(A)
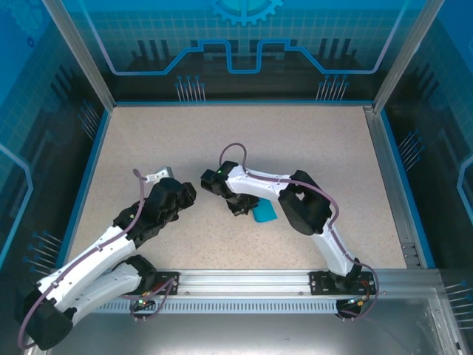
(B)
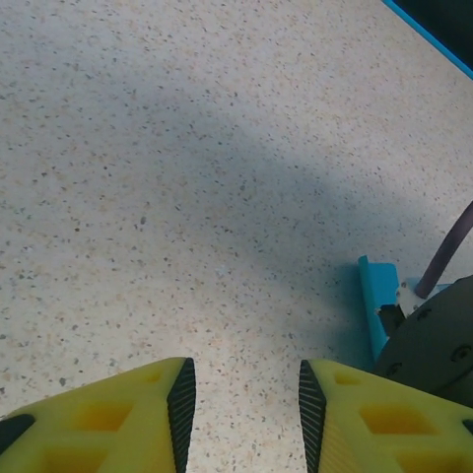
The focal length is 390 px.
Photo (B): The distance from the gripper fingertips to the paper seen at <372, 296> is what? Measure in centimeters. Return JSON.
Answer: {"result_cm": 24.2}
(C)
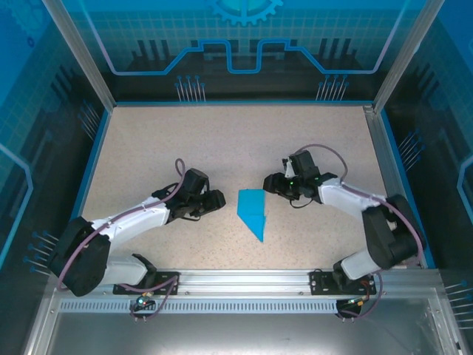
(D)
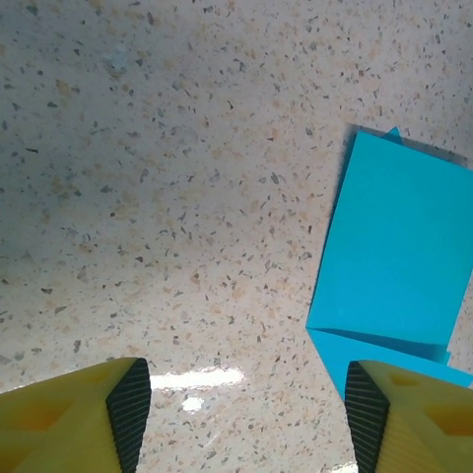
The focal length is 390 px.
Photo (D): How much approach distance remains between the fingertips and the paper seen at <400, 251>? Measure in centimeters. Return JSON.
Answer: {"result_cm": 10.2}
